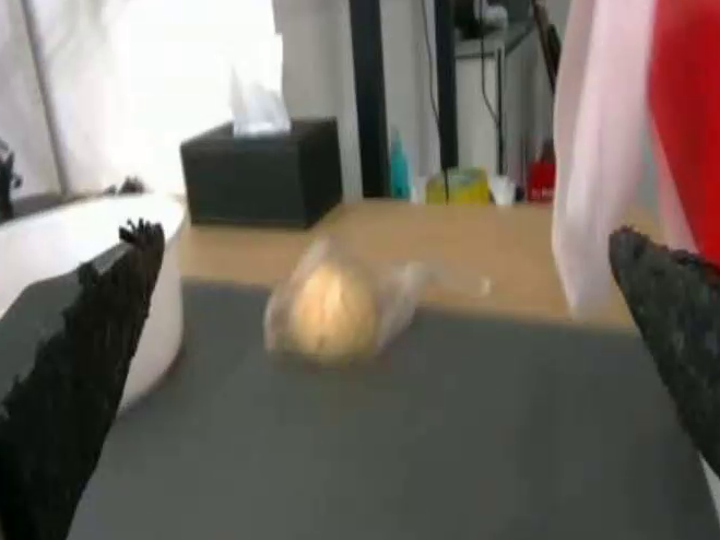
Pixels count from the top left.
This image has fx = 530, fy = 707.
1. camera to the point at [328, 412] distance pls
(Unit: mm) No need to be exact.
399 mm
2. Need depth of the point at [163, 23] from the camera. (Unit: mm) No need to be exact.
875 mm
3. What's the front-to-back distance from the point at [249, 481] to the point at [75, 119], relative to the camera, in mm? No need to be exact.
657 mm
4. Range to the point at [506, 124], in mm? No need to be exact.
2002 mm
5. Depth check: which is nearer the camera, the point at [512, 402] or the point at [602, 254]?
the point at [602, 254]
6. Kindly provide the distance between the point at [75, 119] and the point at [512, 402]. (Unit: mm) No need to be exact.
960 mm
